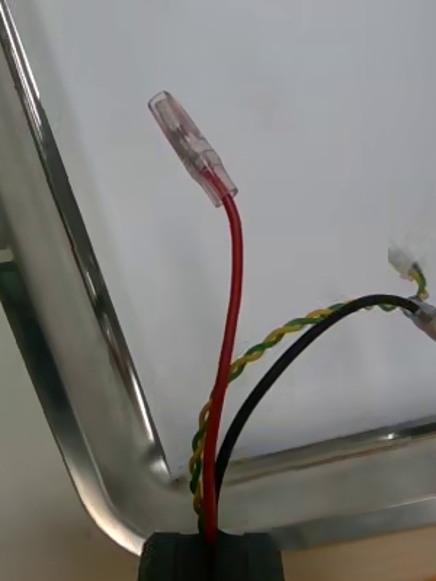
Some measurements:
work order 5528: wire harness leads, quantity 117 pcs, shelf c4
- Compute the depth of the metal tray seen at 6,244 in camera coordinates. Roughly is fine. Don't use digits.
- eighteen centimetres
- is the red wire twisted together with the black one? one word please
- no
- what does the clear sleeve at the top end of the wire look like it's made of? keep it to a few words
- clear plastic
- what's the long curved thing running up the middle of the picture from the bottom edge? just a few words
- a red wire
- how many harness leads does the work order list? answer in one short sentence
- the work order lists 117 pcs.
- How far does the camera sit from point 178,169? Roughly is fine. Don't use digits.
- twenty centimetres
